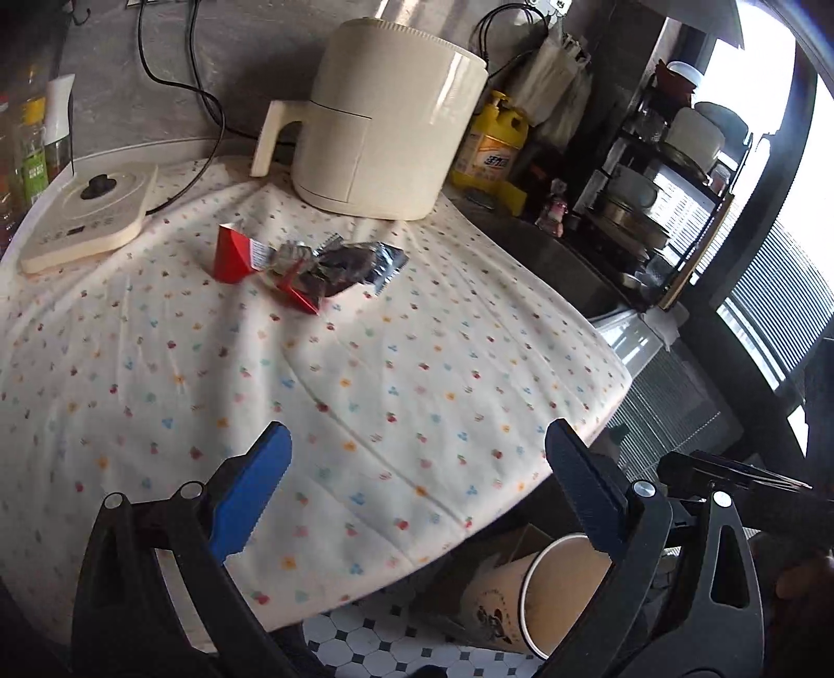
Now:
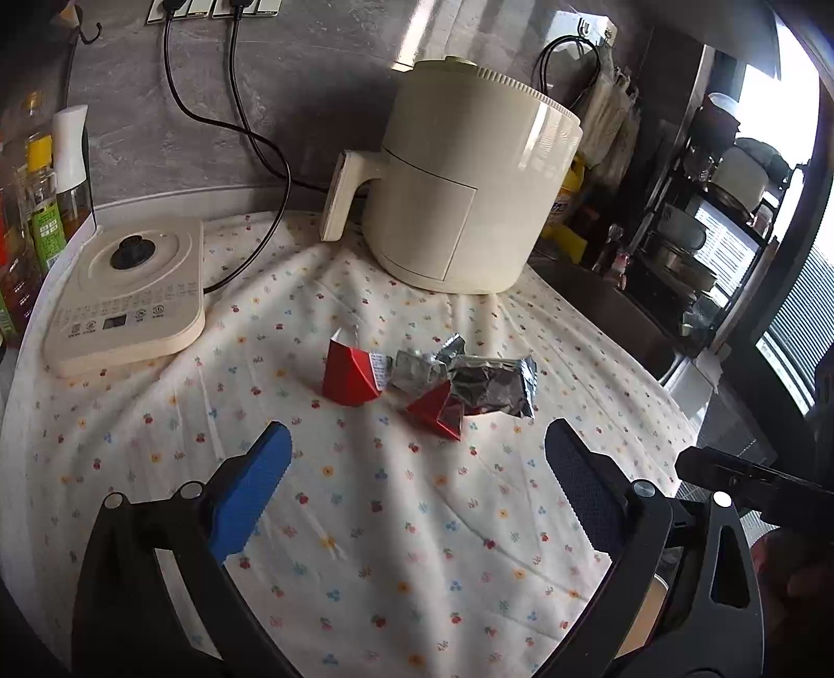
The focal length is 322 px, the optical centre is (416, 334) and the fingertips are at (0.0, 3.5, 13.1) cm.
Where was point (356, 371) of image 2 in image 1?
[235, 252]
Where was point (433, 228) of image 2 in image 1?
[335, 155]
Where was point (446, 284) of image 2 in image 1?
[350, 206]
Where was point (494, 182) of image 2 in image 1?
[397, 117]
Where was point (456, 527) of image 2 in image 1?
[293, 385]
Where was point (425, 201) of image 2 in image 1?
[328, 133]
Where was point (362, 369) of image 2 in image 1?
[240, 250]
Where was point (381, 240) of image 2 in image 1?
[299, 173]
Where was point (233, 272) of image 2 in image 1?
[171, 198]
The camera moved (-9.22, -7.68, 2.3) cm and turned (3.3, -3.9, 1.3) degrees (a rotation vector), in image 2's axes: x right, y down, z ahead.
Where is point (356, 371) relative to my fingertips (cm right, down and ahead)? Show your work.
Match in image 1: (235, 252)
Lens distortion: too large to triangulate
Estimated depth ≈ 21.3 cm
Right of the camera = (x − centre x) × depth ÷ focal length = (356 − 416) × 21.3 ÷ 322 = -4.0 cm
Down from the camera = (y − centre y) × depth ÷ focal length = (371 − 334) × 21.3 ÷ 322 = 2.4 cm
From the fingertips = (right, down, depth) − fingertips = (-4.0, 2.4, 21.3) − (0.0, 3.5, 13.1) = (-4.0, -1.1, 8.2) cm
Would closing now pinch that exact spot? no
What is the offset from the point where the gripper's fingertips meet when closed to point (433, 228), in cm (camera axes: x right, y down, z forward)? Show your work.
Match in image 1: (335, 155)
Lens distortion: too large to triangulate
Estimated depth ≈ 31.1 cm
Right of the camera ≈ 1.7 cm
Down from the camera ≈ -10.6 cm
From the fingertips = (right, down, depth) − fingertips = (1.7, -10.6, 31.1) − (0.0, 3.5, 13.1) = (1.7, -14.1, 18.0) cm
Would closing now pinch that exact spot? no
